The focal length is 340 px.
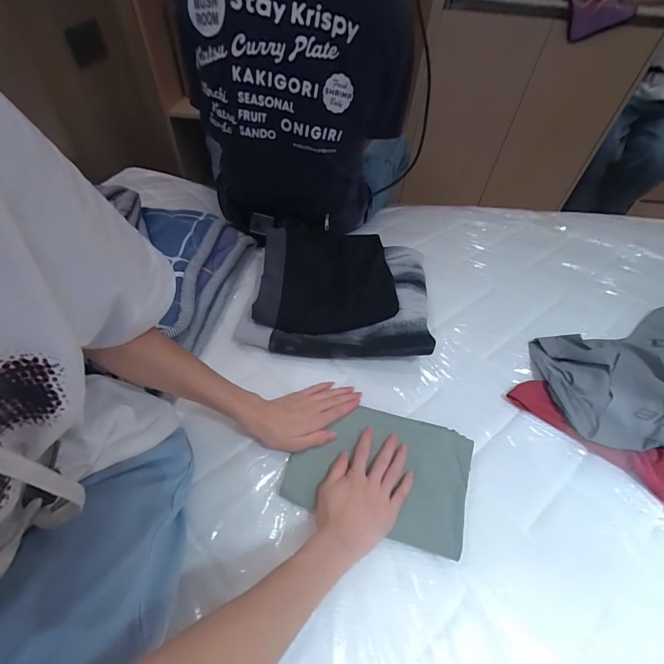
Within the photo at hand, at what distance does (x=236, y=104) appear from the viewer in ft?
1.947

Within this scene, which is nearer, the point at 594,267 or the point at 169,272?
the point at 169,272

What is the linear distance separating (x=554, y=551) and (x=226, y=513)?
424 millimetres

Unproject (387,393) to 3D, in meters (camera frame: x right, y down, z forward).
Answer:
(0.093, 0.103, 0.563)

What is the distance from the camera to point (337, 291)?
24.90 inches

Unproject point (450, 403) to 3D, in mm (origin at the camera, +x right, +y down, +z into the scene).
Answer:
(191, 115, 546)

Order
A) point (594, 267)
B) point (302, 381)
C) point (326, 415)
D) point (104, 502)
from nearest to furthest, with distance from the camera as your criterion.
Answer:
1. point (104, 502)
2. point (326, 415)
3. point (302, 381)
4. point (594, 267)

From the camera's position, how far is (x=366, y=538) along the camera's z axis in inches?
15.04

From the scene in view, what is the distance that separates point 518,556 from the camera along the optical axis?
1.384 ft

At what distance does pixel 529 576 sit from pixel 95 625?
1.478 ft

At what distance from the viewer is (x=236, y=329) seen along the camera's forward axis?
1.965 ft

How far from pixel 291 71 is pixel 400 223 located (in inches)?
17.58

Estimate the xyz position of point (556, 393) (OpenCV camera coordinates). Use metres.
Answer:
(0.360, 0.099, 0.544)

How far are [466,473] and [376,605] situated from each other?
7.47 inches

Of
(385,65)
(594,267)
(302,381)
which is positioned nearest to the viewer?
(302,381)

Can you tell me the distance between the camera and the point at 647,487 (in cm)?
47.3

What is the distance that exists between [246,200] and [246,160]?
0.393ft

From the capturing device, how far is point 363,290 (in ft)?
2.043

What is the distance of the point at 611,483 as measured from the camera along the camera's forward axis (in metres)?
0.477

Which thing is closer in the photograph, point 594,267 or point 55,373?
point 55,373

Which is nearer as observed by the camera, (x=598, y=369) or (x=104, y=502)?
(x=104, y=502)

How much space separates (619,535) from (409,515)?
0.276 meters

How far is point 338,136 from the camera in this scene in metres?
0.648
